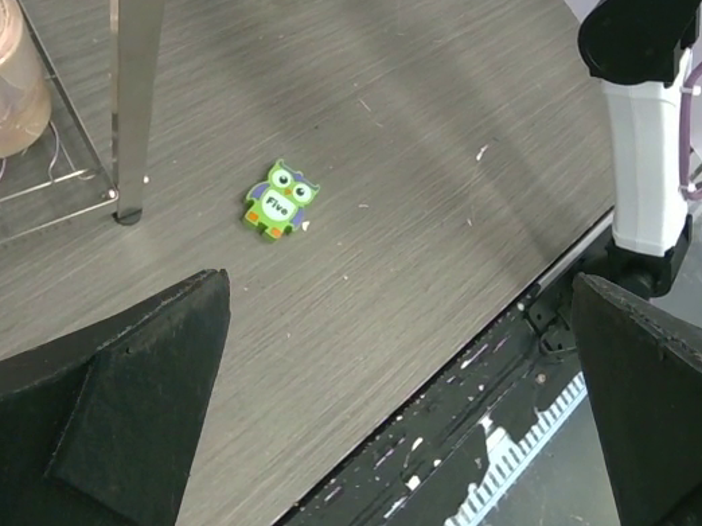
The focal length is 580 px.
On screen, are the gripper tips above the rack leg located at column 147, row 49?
No.
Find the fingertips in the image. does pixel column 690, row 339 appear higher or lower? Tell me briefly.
In the image, pixel column 690, row 339 appears lower than the fingertips.
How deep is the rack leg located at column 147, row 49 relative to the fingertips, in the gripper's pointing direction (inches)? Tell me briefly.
6.2 inches ahead.
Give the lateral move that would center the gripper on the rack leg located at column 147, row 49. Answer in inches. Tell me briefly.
About 4.9 inches left, I think.
